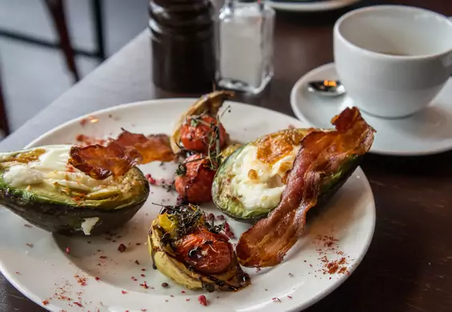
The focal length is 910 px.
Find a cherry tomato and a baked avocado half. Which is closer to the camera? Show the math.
Cherry tomato: pixel (206, 251), depth: about 55.2 cm
Baked avocado half: pixel (266, 175), depth: about 61.4 cm
Depths: 55.2 < 61.4
Closer: cherry tomato
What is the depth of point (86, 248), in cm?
60.1
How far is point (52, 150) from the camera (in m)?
0.621
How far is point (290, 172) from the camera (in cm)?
61.0
